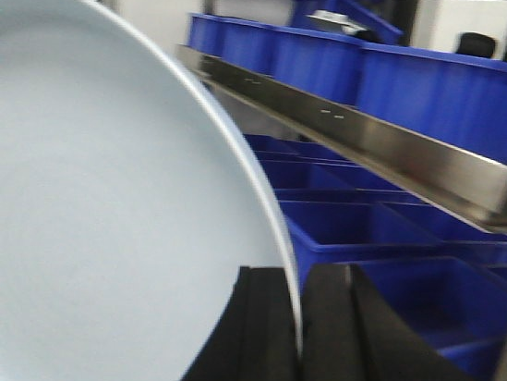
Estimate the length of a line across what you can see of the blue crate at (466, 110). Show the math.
True span ≈ 15.1 cm
Edges: (458, 146), (480, 58)
Span in the image = √((480 - 458)² + (146 - 58)²) = 91 px
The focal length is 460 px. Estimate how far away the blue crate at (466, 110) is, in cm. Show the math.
Depth = focal length · true span / span in the image = 460 · 15.1 / 91 = 76.3 cm
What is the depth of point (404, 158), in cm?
87.1
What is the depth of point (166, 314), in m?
0.142
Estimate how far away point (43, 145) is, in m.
0.148
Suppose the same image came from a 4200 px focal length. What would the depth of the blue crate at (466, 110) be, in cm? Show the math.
Depth = focal length · true span / span in the image = 4200 · 15.1 / 91 = 696.9 cm
